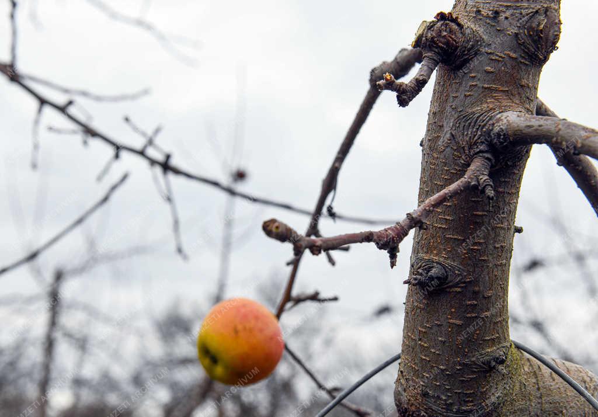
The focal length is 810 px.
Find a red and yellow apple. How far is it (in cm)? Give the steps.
Pixel: (240, 342)
Edge pixels: (221, 382), (258, 302)
Size in pixels = sqrt((258 - 221)^2 + (382 - 302)^2) = 88 px
True size ≈ 7.1 cm
Distance = focal length * true size / size in pixels = 810 * 7.1 / 88 = 65.4 cm
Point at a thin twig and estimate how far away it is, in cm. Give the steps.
Pixel: (346, 147)
Edge pixels: (276, 315), (403, 49)
Size in pixels = sqrt((403 - 276)^2 + (315 - 49)^2) = 295 px
True size ≈ 21.2 cm
Distance = focal length * true size / size in pixels = 810 * 21.2 / 295 = 58.2 cm
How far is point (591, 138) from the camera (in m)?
0.388
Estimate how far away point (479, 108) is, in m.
0.444
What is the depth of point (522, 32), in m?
0.450
